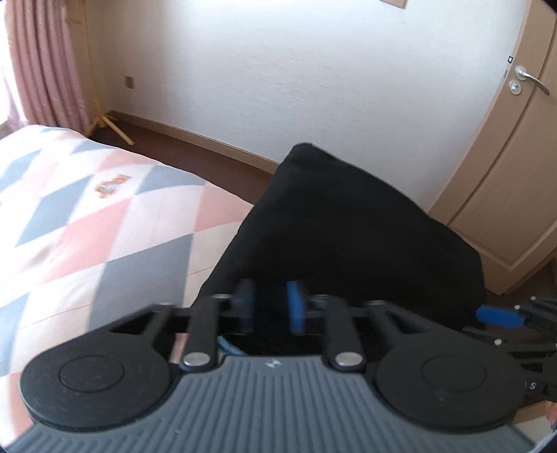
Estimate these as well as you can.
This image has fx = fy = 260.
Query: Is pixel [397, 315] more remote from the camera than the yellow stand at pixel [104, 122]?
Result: No
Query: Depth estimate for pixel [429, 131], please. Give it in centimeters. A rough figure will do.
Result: About 91 centimeters
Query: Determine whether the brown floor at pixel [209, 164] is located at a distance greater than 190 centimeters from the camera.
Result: No
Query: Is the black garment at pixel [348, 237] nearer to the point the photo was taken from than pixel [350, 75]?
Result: Yes
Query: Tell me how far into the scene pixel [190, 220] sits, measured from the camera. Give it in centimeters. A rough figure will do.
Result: About 37 centimeters
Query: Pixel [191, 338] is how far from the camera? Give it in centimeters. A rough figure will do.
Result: About 7 centimeters
